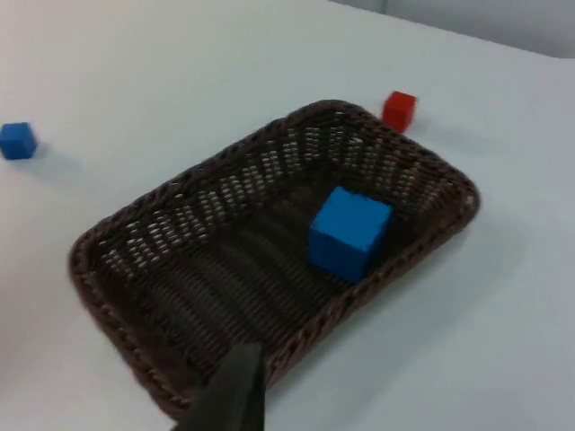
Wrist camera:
Before I go further, how long is the brown wicker basket in inches? Tell me briefly.
11.7in, roughly.

Depth estimate for the brown wicker basket, please. Measure in inches. Answer in a sentence.
I'd say 18.2in.

